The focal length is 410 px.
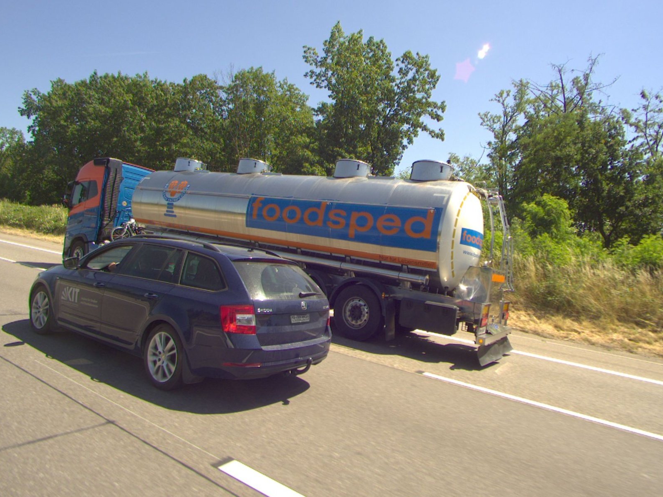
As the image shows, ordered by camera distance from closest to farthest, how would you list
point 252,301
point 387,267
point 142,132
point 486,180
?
1. point 252,301
2. point 486,180
3. point 387,267
4. point 142,132

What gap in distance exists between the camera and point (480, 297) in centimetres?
736

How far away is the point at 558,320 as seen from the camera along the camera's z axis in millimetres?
12596

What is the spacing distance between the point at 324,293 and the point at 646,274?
47.2ft

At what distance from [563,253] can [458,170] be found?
9708mm

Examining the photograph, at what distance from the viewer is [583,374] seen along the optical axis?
727 cm

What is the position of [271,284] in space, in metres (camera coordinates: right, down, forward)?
(-0.52, 0.31, 3.62)

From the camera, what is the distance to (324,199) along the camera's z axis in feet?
28.7

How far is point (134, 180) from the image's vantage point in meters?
13.2

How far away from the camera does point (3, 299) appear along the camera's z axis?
25.5 feet

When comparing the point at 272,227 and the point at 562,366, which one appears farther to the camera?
the point at 272,227

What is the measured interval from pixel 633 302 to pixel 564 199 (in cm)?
778

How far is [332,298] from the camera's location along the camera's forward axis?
10.9ft

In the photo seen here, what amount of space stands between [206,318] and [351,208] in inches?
196

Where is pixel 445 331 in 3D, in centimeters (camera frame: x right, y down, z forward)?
(194, 135, 681)

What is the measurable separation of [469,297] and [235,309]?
518cm

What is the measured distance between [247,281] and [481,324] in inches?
171

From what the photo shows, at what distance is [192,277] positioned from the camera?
4116 millimetres

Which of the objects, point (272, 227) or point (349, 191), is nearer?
point (349, 191)

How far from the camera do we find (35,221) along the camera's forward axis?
119ft

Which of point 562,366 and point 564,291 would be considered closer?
point 562,366

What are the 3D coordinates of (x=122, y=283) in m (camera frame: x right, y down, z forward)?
(-2.25, 0.37, 4.56)

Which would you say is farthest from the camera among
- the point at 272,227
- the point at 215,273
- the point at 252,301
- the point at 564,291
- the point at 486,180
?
the point at 564,291
